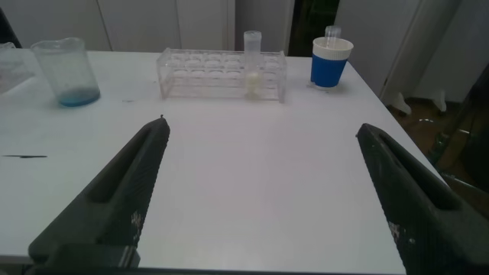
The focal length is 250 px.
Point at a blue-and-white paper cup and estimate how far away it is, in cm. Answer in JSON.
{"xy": [330, 56], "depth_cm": 47.8}
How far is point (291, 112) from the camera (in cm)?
45.5
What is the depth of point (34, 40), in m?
1.28
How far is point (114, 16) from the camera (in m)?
1.28
